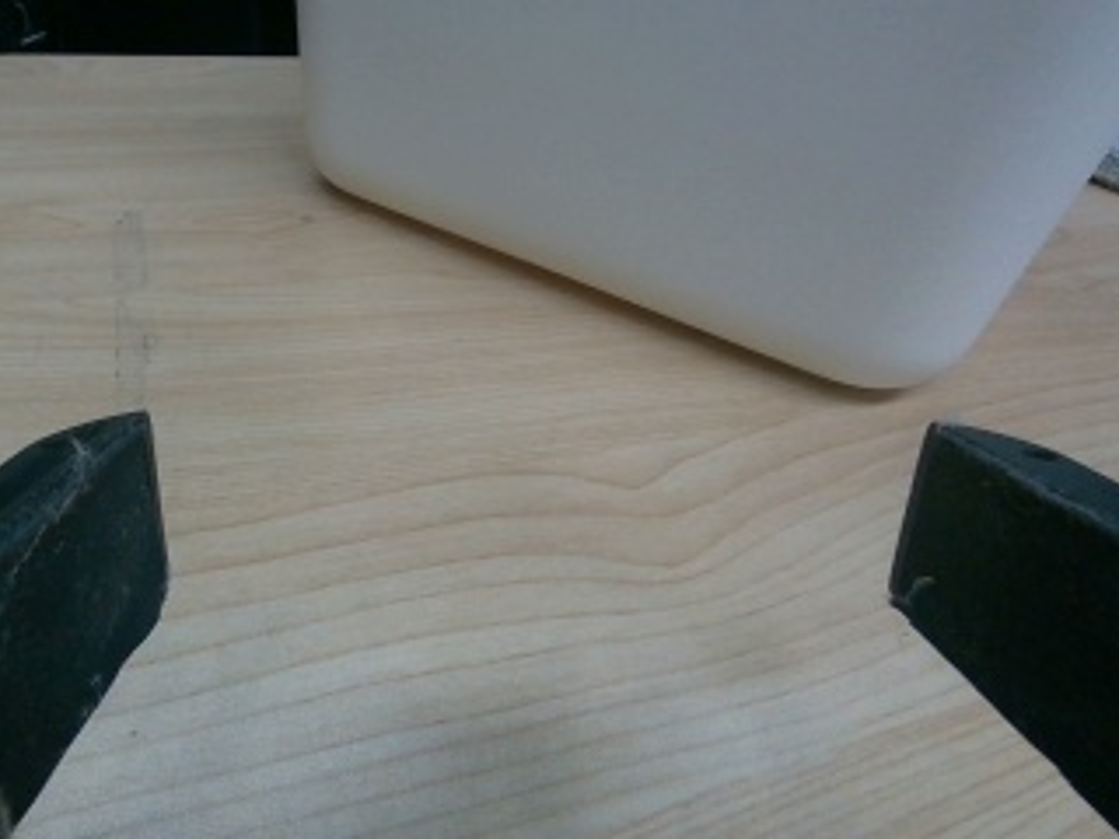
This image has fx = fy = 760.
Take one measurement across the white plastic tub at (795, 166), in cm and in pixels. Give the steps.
Physical size ≈ 21.3 cm
Edge pixels: (358, 194), (1075, 194)
Apparent size = 1075 - 358 = 717 px
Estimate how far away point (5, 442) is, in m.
0.185
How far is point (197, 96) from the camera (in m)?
0.374
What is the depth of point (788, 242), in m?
0.204
